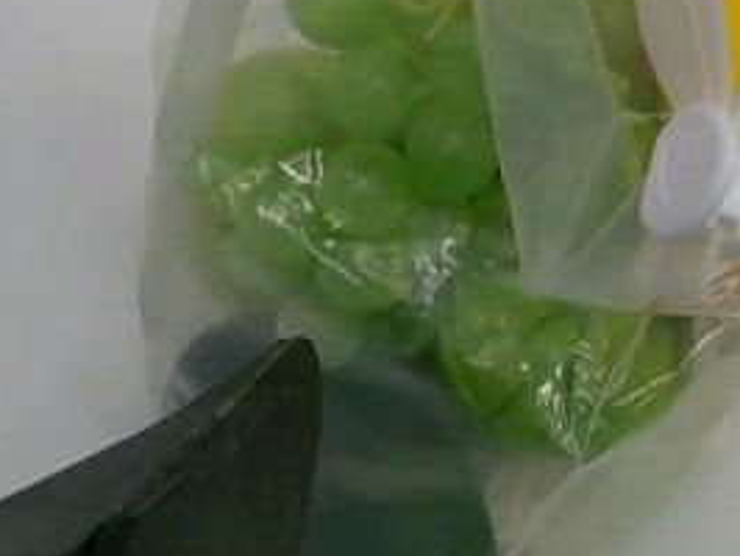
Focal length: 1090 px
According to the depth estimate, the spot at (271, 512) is 12.7 cm from the camera.
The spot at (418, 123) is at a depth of 22.0 cm.
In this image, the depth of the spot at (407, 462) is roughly 22.7 cm.
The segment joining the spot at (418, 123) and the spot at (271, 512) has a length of 11.1 cm.
